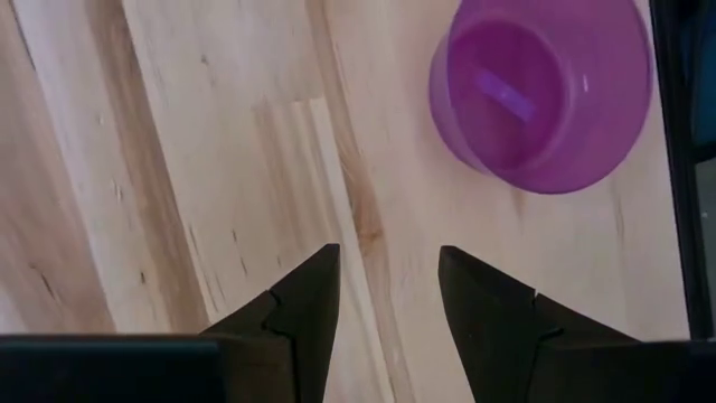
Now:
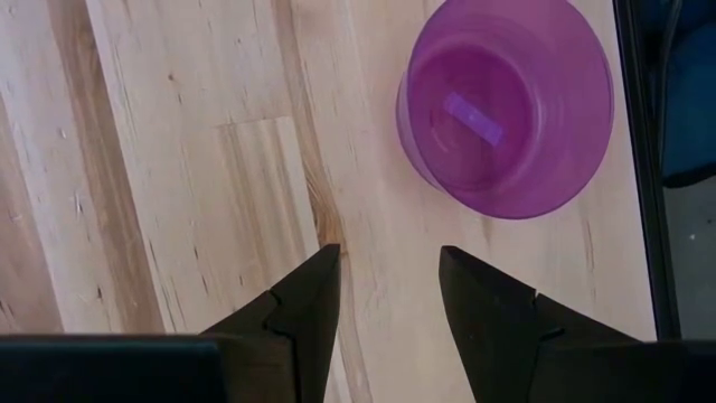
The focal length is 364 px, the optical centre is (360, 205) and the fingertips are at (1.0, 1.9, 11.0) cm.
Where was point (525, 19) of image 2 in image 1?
out of view
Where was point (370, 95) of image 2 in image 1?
[403, 74]
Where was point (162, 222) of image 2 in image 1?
[201, 205]
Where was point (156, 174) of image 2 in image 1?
[193, 158]
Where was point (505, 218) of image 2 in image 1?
[538, 192]
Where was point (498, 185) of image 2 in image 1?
[530, 160]
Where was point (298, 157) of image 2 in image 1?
[331, 137]
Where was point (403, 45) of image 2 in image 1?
[435, 22]
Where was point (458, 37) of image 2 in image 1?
[488, 13]
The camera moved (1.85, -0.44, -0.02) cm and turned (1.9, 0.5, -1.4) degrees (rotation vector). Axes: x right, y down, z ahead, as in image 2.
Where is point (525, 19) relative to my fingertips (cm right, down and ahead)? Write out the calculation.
Same point in image 1: out of view, so can't triangulate
Depth by eye ≈ 20.2 cm
Right of the camera ≈ 9.3 cm
Down from the camera ≈ -10.4 cm
From the fingertips = (right, down, depth) − fingertips = (9.3, -10.4, 20.2) − (1.0, 1.9, 11.0) = (8.3, -12.3, 9.2) cm
Would closing now pinch that exact spot? no
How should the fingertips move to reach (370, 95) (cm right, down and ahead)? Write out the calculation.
Same point in image 1: (403, 74)
Lens distortion: small
Without the rotation = (403, 74) rotated by (-1.9, -0.5, 1.4) degrees = (402, 89)
Disparity in x = 402 − 370 = 32 px
Pixels from centre = 402 − 360 = 42 px
Depth = (focal length × move right − pixels from centre × move ahead) / disparity = (364 × 1.85 − 42 × (-0.02)) / 32 = (673.4 − (-0.84)) / 32 = 674.24 / 32 = 21.1 cm
Right of the camera = (x − centre x) × depth / focal length = (370 − 360) × 21.1 / 364 = 0.6 cm
Down from the camera = (y − centre y) × depth / focal length = (95 − 205) × 21.1 / 364 = -6.4 cm
From the fingertips = (right, down, depth) − fingertips = (0.6, -6.4, 21.1) − (1.0, 1.9, 11.0) = (-0.4, -8.3, 10.1) cm
Would closing now pinch that exact spot? no
